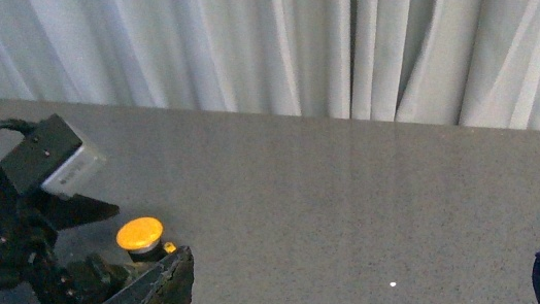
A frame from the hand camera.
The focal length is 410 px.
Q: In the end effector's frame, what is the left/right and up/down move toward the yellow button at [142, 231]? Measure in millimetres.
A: 174 mm to the left, then 159 mm down
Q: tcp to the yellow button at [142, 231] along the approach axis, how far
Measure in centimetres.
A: Around 20.9 cm
